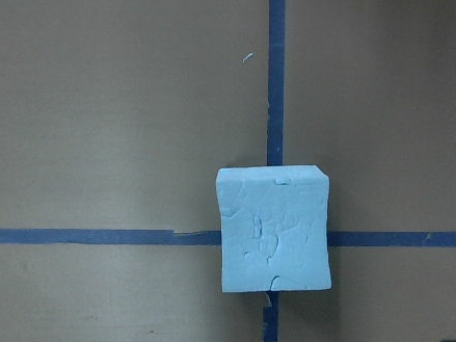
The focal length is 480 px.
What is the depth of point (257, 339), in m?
0.32
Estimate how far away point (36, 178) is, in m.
0.30
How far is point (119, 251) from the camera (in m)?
0.31
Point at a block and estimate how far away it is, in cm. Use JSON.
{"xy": [272, 207], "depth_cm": 24.3}
